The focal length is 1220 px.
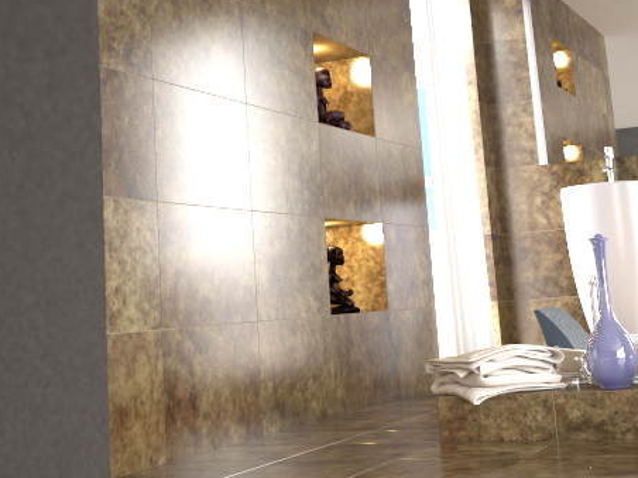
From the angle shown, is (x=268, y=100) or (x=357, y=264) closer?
(x=268, y=100)

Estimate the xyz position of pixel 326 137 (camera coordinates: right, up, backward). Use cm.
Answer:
(3, 39, -467)

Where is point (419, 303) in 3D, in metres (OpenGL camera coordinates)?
(0.44, -0.27, -5.45)

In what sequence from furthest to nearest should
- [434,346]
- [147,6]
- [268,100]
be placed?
[434,346] → [268,100] → [147,6]

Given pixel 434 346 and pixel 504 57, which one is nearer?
pixel 434 346

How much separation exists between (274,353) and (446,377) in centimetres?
75

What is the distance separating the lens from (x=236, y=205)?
3.95 meters

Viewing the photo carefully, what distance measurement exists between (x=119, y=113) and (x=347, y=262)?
199cm

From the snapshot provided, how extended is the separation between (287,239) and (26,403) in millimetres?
1224

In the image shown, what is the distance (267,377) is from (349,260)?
120cm

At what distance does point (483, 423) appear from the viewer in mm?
3471

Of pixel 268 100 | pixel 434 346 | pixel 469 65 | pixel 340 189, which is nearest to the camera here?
pixel 268 100

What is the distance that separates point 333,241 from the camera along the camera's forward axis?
5207 mm

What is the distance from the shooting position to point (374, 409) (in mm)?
4739

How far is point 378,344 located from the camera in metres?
4.97

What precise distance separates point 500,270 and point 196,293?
3.26m

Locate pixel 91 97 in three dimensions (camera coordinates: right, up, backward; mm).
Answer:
(-619, 382, -3296)

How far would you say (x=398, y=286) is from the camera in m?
5.23

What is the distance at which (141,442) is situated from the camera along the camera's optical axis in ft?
11.1

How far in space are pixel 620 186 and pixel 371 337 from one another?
185cm

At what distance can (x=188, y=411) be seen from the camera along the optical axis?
3.60m

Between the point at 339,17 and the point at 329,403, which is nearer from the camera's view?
the point at 329,403

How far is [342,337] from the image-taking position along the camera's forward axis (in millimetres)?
4646
